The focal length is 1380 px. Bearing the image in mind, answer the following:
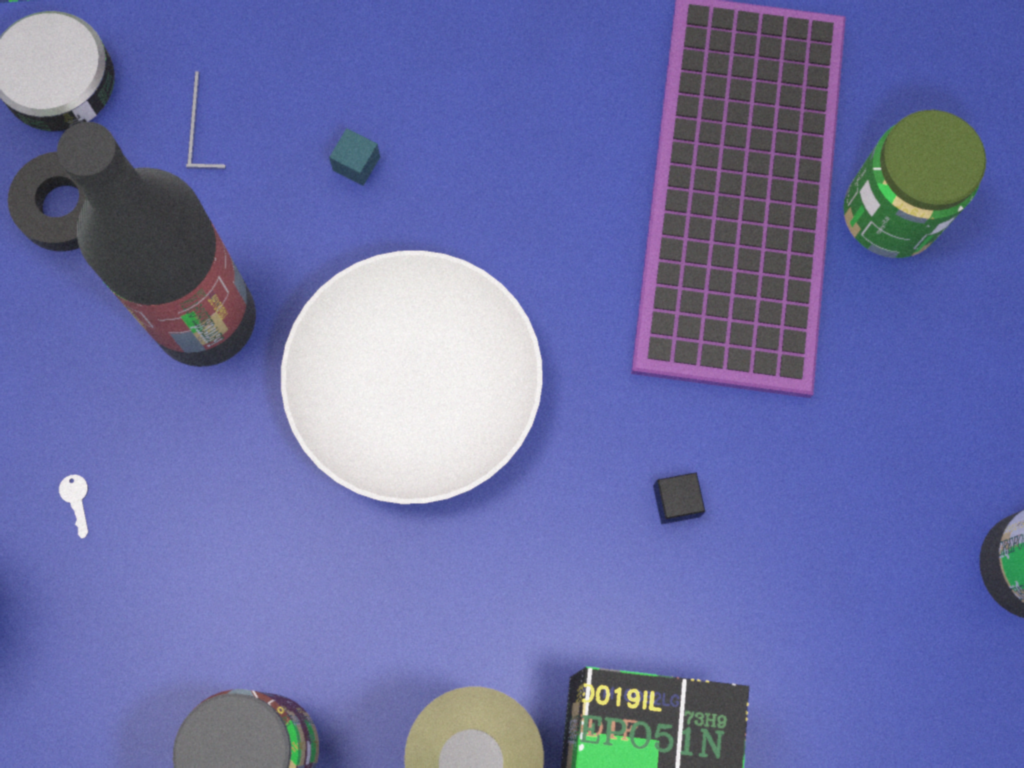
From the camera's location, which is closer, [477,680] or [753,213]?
[477,680]

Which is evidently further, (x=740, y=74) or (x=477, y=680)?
(x=740, y=74)

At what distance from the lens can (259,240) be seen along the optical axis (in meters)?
1.022

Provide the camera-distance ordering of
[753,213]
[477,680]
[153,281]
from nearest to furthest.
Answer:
[153,281], [477,680], [753,213]

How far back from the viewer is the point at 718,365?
3.235 feet

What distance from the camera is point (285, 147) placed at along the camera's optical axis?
1040 mm

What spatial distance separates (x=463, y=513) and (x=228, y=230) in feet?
0.899

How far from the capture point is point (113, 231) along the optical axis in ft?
2.559

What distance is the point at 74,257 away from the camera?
1.016 metres

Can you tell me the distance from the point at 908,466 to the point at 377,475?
377 millimetres

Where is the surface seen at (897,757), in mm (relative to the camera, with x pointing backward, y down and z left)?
(-939, 254, -262)

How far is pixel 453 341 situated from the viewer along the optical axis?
39.36 inches

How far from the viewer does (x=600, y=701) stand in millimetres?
780

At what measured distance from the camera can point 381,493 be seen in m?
0.932

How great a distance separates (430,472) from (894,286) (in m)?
0.369

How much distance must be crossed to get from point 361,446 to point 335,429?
2.2 centimetres

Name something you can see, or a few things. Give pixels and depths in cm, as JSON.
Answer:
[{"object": "jar", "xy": [914, 183], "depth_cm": 92.4}, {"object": "bowl", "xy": [411, 377], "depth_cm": 99.4}]

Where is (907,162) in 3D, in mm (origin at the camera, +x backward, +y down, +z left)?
(-928, -149, -265)
